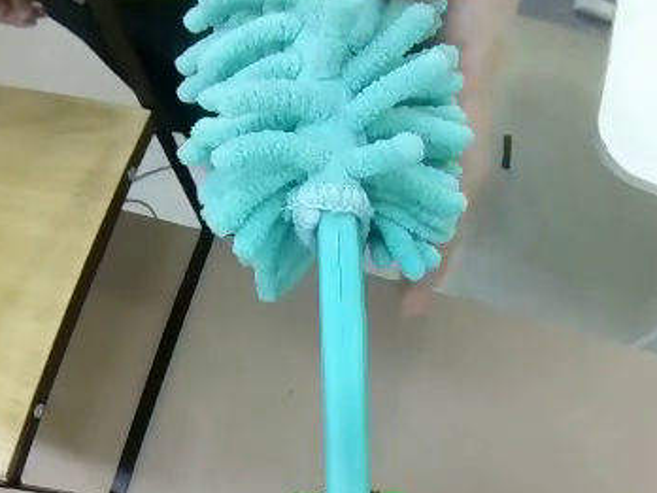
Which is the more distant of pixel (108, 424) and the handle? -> pixel (108, 424)
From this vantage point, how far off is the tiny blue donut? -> not visible
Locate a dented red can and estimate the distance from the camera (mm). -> dented red can not visible
